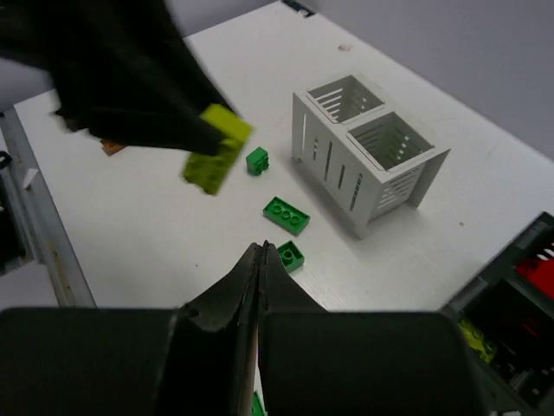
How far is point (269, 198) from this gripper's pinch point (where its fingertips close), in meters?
0.381

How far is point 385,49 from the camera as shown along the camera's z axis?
2.355 ft

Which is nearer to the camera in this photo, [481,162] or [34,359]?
[34,359]

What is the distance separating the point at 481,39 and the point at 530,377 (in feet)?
1.653

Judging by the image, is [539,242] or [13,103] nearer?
[539,242]

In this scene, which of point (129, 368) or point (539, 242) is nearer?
point (129, 368)

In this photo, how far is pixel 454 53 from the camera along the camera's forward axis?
0.598m

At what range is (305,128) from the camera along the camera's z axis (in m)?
0.479

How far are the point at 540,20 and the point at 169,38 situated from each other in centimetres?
53.7

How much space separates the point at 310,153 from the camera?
0.503 meters

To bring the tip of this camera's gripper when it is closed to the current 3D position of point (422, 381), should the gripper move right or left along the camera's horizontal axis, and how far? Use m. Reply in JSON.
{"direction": "right", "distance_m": 0.019}

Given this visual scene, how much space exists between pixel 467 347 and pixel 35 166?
0.714 metres

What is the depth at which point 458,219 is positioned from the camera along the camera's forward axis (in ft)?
1.628

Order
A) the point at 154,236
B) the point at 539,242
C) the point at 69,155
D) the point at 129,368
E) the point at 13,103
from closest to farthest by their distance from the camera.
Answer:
the point at 129,368, the point at 539,242, the point at 154,236, the point at 69,155, the point at 13,103

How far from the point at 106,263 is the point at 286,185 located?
0.944ft

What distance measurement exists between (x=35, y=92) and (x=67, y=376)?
88.7 centimetres

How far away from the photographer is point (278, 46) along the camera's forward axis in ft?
2.480

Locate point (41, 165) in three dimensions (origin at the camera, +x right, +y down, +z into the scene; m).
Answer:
(-0.410, -0.083, 0.584)

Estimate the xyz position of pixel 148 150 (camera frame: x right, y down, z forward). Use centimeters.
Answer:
(-22.6, -11.0, 59.3)

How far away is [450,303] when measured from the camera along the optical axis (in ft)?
0.982

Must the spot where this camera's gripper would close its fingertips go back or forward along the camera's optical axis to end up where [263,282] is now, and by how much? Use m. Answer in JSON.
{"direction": "back", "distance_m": 0.051}

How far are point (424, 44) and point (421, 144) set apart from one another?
0.337m

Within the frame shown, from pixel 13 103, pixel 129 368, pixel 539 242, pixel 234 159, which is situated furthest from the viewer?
pixel 13 103

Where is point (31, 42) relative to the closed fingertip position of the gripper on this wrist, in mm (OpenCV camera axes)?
(-136, -115, 45)

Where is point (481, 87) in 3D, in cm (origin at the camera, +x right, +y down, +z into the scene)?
(35.8, -21.9, 58.8)

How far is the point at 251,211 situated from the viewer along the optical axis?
1.691 ft

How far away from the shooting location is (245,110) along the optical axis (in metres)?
0.641
